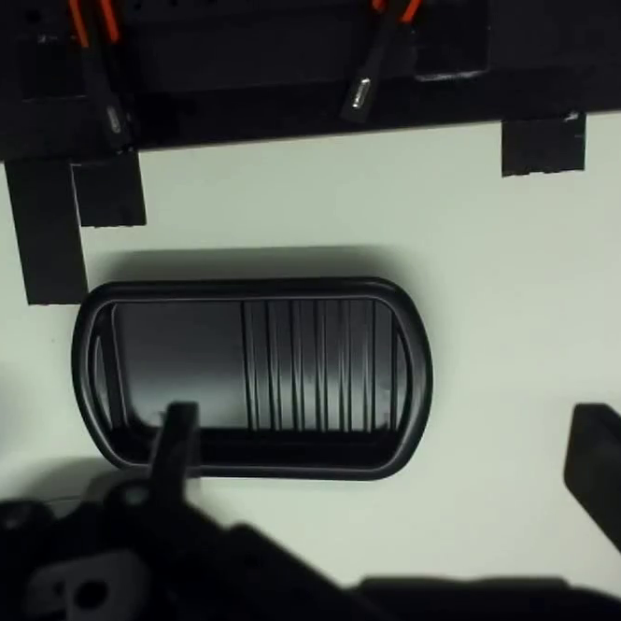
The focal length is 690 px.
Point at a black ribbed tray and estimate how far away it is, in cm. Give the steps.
Position in the image: (172, 359)
Edges: (72, 378), (432, 378)
Apparent span = 432 - 72 = 360 px
Real span ≈ 26.3 cm
Distance from the camera = focal length * real span / apparent span = 690 * 26.3 / 360 = 50.4 cm
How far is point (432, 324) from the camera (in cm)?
48.7
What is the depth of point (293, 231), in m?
0.480
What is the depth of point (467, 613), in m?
0.091
